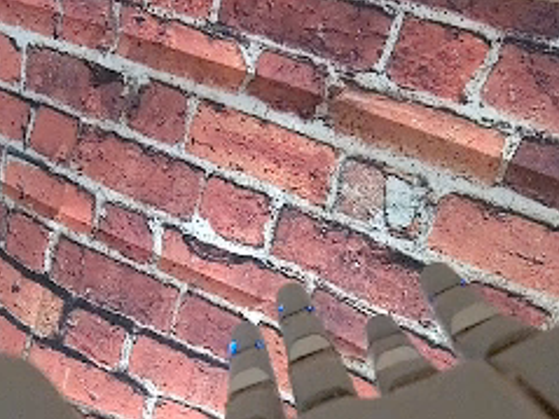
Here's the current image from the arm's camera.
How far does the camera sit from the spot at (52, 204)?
Roughly 0.669 metres.
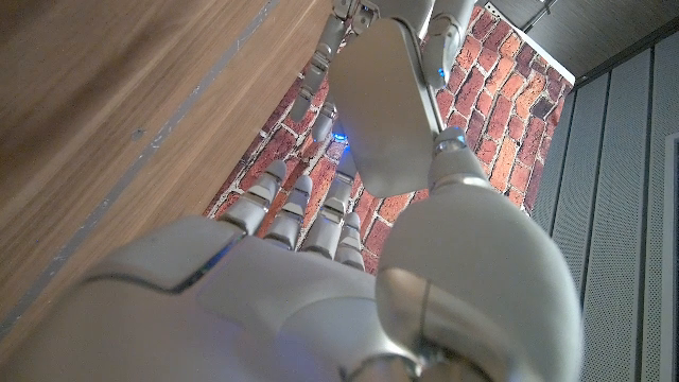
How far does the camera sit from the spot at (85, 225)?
Roughly 0.257 metres.
